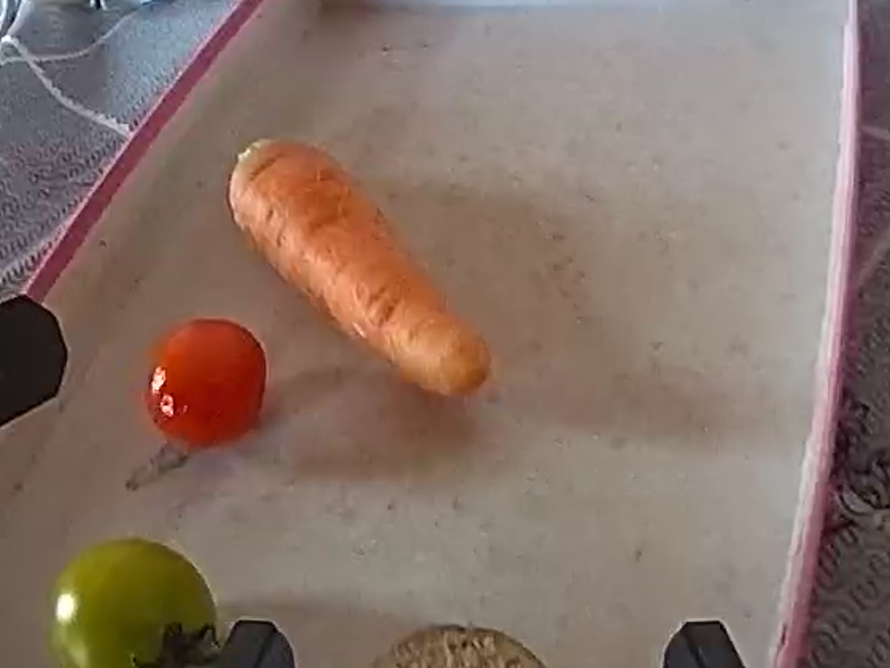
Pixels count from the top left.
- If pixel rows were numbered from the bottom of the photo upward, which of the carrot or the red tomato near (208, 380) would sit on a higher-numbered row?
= the carrot
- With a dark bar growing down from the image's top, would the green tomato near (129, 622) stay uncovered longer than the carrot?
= yes
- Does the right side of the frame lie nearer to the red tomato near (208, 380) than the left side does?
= no
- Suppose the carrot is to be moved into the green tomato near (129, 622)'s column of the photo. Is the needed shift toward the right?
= no
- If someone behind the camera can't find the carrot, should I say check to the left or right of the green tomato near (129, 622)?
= right
